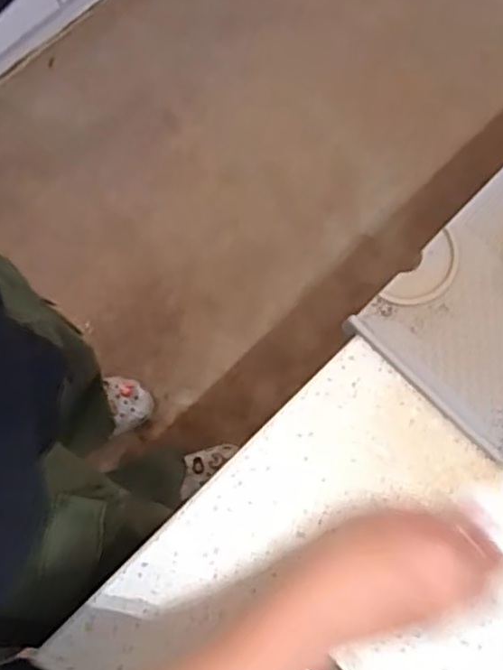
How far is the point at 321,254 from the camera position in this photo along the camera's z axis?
125.8 cm

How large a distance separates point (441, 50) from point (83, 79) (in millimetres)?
720

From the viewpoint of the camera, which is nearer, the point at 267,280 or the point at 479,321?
the point at 479,321

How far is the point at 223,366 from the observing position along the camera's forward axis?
1.220 metres

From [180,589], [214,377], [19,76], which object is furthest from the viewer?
[19,76]

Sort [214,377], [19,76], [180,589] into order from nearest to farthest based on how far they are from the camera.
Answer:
[180,589] < [214,377] < [19,76]

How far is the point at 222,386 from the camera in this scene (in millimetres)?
1212

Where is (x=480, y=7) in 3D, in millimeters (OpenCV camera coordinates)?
(476, -678, 1370)

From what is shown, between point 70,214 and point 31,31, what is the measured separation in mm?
341

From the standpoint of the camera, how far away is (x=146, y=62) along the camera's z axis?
4.379 feet

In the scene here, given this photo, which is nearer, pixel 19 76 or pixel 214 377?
pixel 214 377

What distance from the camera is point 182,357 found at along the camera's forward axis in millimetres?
1233

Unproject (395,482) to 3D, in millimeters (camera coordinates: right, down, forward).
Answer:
(91, 92, 411)

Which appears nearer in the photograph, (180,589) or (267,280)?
(180,589)

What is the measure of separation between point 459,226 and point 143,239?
91.5cm

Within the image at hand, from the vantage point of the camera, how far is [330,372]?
0.428m

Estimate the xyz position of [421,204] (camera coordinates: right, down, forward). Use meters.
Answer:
(0.324, -0.248, 1.255)

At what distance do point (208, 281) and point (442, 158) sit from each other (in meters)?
0.514

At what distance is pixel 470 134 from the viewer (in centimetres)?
127.4

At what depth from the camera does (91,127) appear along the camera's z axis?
1.326 m

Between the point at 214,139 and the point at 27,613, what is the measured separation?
3.414ft

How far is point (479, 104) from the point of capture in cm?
130.8

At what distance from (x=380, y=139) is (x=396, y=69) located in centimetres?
15.8
